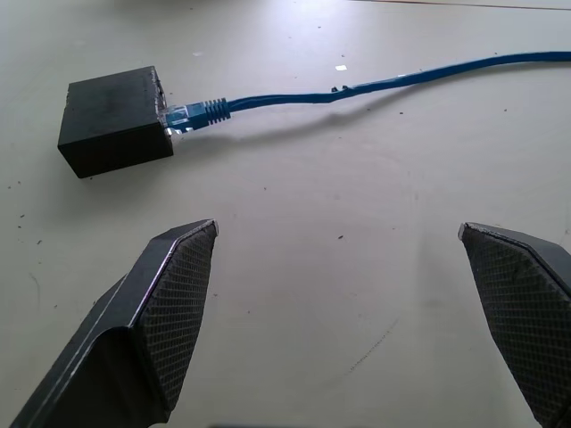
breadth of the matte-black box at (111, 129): 4 centimeters
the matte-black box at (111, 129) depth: 14 centimeters
